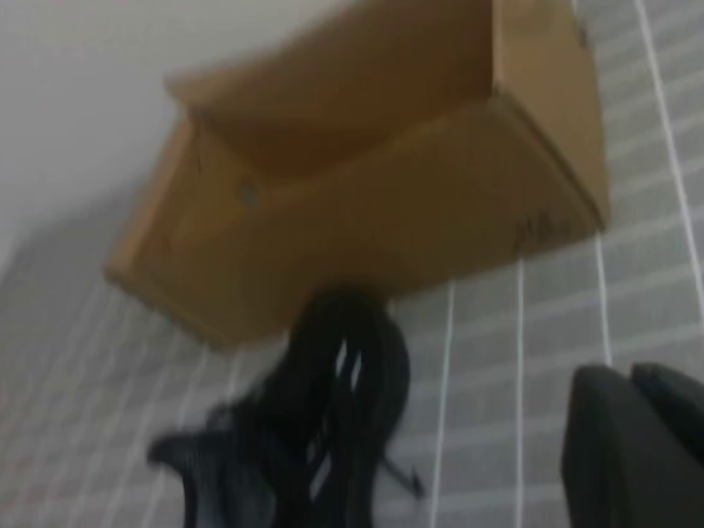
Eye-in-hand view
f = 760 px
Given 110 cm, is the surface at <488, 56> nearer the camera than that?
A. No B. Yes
B
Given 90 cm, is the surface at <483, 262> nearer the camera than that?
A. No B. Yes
B
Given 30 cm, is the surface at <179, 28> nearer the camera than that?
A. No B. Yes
A
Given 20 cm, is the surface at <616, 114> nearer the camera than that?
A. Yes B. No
B
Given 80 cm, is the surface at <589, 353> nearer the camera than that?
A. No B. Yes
B
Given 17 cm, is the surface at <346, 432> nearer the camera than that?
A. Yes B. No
B
